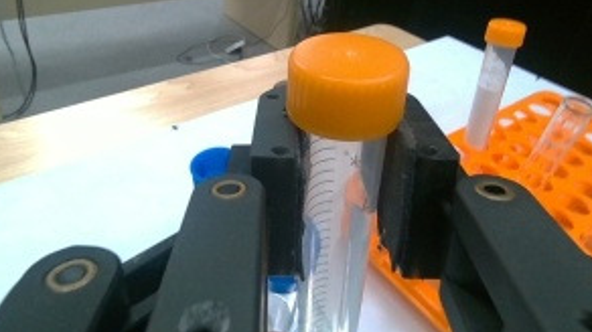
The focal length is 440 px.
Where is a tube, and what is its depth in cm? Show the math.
Pixel: (505, 31)
Edge pixels: (468, 144), (509, 21)
Apparent size = sqrt((509 - 468)**2 + (144 - 21)**2) = 130 px
True size ~ 8.3 cm
Depth = focal length * true size / apparent size = 440 * 8.3 / 130 = 28.1 cm
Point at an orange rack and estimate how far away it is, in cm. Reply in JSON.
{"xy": [580, 183], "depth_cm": 27.5}
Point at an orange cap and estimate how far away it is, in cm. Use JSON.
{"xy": [341, 112], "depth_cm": 7.8}
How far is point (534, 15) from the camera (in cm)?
107.1
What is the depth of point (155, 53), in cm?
188.1
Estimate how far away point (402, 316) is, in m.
0.24
